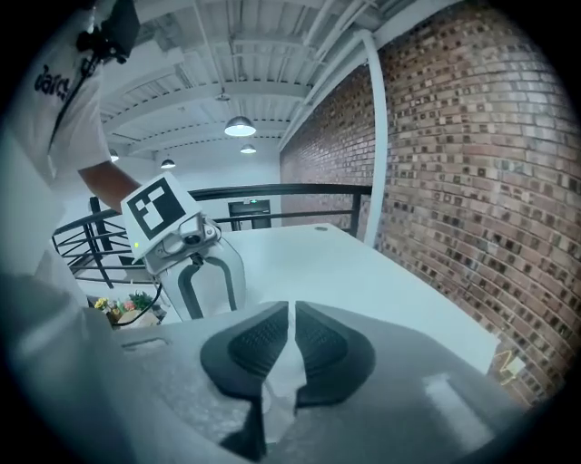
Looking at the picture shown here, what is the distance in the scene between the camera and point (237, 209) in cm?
587.7

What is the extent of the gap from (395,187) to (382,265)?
887 mm

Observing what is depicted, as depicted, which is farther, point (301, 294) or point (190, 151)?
point (190, 151)

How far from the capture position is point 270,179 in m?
5.654

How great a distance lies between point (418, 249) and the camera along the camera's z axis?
75.4 centimetres

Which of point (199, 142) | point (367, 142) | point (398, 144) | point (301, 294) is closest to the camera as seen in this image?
point (301, 294)

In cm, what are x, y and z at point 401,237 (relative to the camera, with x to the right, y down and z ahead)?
(84.2, 3.6, 89.7)

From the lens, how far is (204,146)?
174.07 inches

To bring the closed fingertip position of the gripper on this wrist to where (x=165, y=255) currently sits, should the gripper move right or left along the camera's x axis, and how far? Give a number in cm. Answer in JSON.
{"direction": "left", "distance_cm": 14.3}

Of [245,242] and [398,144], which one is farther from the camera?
[398,144]

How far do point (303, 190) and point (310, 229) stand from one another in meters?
0.445

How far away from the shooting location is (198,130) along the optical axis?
3005mm

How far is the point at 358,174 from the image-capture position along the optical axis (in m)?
1.310

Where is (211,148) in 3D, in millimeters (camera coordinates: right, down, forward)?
(-3250, -3412, 4524)

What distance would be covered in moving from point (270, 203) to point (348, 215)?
5.054 meters

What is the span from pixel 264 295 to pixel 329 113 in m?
2.305

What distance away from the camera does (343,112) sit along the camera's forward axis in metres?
1.286

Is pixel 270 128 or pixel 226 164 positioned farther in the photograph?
pixel 226 164

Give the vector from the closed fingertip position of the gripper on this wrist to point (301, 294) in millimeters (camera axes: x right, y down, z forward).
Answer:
(28, 81, 175)

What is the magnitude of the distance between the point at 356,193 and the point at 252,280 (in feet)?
3.620

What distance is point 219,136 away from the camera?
4.225 metres

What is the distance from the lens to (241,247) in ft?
1.634

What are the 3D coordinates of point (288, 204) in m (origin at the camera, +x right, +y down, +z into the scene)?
(-0.144, -1.022, 4.799)

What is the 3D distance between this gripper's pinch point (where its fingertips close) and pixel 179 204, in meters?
0.146

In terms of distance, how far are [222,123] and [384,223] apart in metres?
4.676

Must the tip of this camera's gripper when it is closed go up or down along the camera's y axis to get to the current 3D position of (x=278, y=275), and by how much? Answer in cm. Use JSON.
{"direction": "down", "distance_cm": 5.8}

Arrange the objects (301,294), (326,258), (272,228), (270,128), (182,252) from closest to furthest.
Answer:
(182,252)
(301,294)
(326,258)
(272,228)
(270,128)
